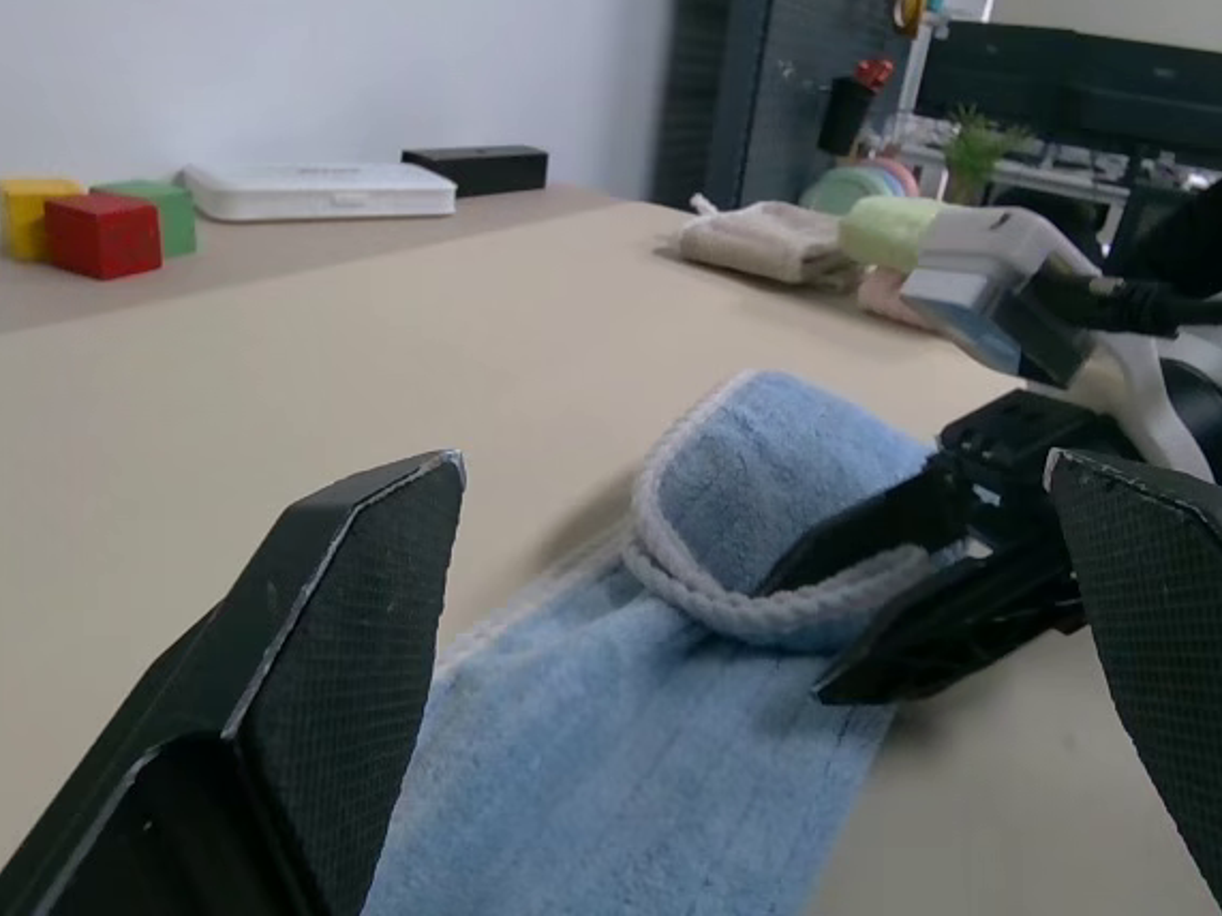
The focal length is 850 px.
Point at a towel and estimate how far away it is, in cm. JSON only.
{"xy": [619, 756], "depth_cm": 19.3}
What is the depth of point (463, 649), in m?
0.220
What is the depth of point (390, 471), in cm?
8.9
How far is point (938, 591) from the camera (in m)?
0.224
